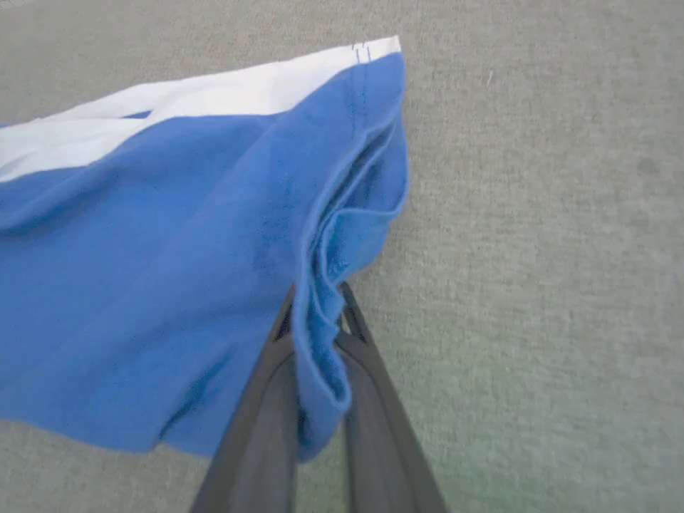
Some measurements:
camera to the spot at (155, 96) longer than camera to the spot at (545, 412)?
Yes.
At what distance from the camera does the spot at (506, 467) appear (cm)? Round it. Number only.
11
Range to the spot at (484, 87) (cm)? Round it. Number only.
15
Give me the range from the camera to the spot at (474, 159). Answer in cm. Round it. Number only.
14
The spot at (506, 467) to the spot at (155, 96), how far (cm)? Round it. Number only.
21
